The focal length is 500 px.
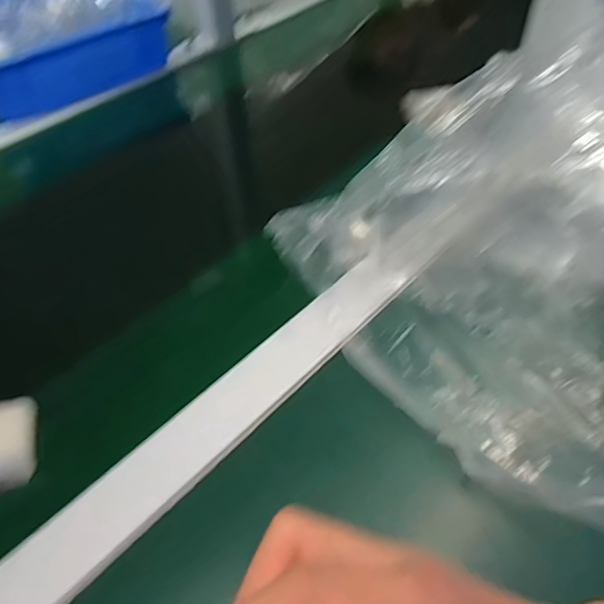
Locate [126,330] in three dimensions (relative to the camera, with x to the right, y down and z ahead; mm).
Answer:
(-212, 35, 596)

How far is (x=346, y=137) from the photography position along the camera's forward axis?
1.522 meters

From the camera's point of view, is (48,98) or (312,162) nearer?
(48,98)

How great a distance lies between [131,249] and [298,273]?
332 mm

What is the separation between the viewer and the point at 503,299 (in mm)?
346

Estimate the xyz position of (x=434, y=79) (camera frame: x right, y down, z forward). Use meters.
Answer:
(0.335, -0.561, 1.319)

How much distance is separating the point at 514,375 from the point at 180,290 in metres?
0.439

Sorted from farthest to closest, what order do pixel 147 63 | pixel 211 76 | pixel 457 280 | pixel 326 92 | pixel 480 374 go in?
pixel 326 92, pixel 211 76, pixel 147 63, pixel 457 280, pixel 480 374

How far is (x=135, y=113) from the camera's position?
2.062ft

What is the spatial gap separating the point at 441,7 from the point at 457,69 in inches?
5.61

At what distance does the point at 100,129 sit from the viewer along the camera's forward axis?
1.979ft

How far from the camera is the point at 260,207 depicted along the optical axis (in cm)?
82.0

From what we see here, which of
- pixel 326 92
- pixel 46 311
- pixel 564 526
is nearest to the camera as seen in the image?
pixel 564 526

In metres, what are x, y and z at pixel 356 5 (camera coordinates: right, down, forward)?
(0.085, -0.470, 0.833)

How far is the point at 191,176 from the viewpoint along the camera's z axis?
2.249 feet

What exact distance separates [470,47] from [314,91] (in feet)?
1.424

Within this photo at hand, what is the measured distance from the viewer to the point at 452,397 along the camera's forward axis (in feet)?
1.007

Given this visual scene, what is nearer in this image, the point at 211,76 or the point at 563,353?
the point at 563,353

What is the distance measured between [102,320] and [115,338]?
0.027m

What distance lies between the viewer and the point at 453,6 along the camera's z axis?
1188mm

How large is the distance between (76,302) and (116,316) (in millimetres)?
48

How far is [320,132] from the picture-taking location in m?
1.531

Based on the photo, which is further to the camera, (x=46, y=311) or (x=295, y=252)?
(x=46, y=311)
